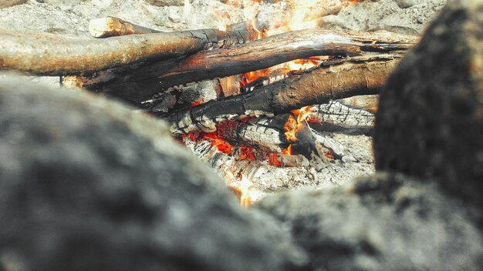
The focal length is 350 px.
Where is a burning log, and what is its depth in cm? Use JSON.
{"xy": [241, 59], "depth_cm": 60.4}
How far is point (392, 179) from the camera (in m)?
0.207
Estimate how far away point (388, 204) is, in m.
0.200
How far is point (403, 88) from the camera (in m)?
0.208
